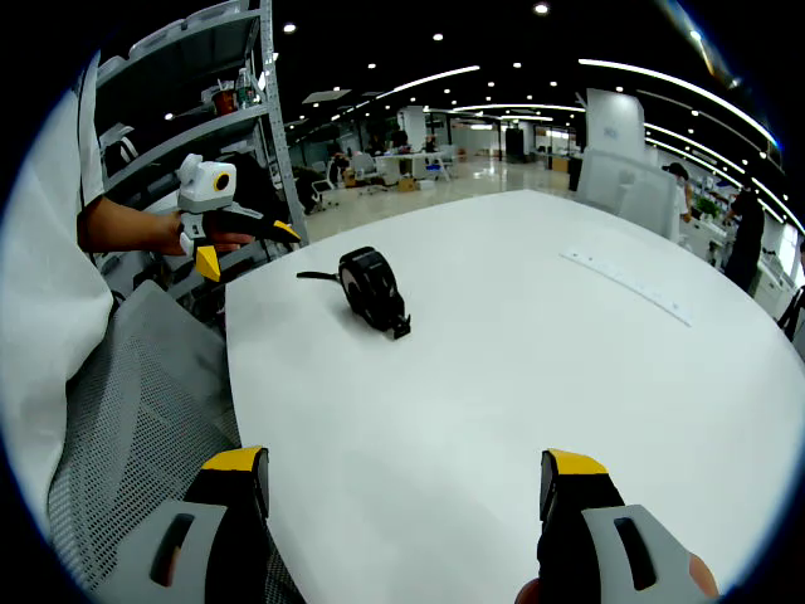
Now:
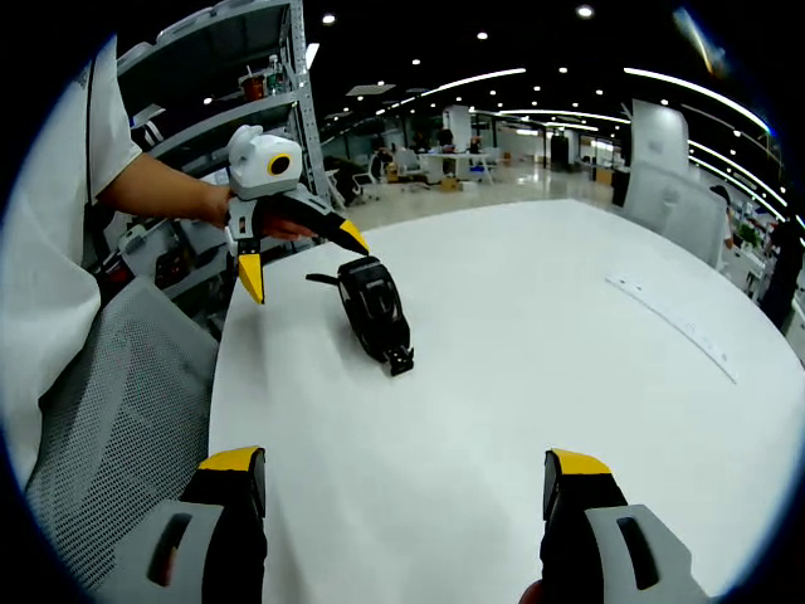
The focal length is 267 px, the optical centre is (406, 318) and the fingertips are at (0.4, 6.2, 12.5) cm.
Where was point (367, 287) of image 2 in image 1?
[371, 269]
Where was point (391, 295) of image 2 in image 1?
[389, 274]
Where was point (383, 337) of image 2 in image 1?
[384, 309]
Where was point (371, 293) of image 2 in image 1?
[374, 273]
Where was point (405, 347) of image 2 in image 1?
[402, 316]
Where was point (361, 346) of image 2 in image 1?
[364, 320]
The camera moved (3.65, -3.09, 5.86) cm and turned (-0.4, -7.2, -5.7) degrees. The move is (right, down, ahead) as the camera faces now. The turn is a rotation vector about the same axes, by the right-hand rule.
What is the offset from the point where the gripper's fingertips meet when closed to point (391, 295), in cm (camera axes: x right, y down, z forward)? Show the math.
In image 1: (389, 274)
Lens distortion: small
Corrected for the turn = (389, 274) rotated by (0.4, 7.2, 5.7) degrees = (427, 272)
Disparity in x = 427 - 391 = 36 px
Pixels from centre = 427 - 406 = 21 px
Depth = (focal length * move right - pixels from centre * move ahead) / disparity = (267 * 3.65 - 21 * 5.86) / 36 = (974.55 - 123.06) / 36 = 851.49 / 36 = 23.7 cm
Right of the camera = (x - centre x) * depth / focal length = (391 - 406) * 23.7 / 267 = -1.3 cm
Down from the camera = (y - centre y) * depth / focal length = (295 - 318) * 23.7 / 267 = -2.0 cm
Offset = (right, down, depth) - fingertips = (-1.3, -2.0, 23.7) - (0.4, 6.2, 12.5) = (-1.7, -8.2, 11.2) cm
Is that point where the fingertips would close? no
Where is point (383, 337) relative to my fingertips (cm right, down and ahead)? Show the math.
In image 1: (384, 309)
Lens distortion: small
Corrected for the turn = (384, 309) rotated by (0.4, 7.2, 5.7) degrees = (419, 307)
Disparity in x = 419 - 383 = 36 px
Pixels from centre = 419 - 406 = 13 px
Depth = (focal length * move right - pixels from centre * move ahead) / disparity = (267 * 3.65 - 13 * 5.86) / 36 = (974.55 - 76.18) / 36 = 898.37 / 36 = 25.0 cm
Right of the camera = (x - centre x) * depth / focal length = (383 - 406) * 25.0 / 267 = -2.2 cm
Down from the camera = (y - centre y) * depth / focal length = (337 - 318) * 25.0 / 267 = 1.8 cm
Offset = (right, down, depth) - fingertips = (-2.2, 1.8, 25.0) - (0.4, 6.2, 12.5) = (-2.6, -4.4, 12.5) cm
Is that point where the fingertips would close? no
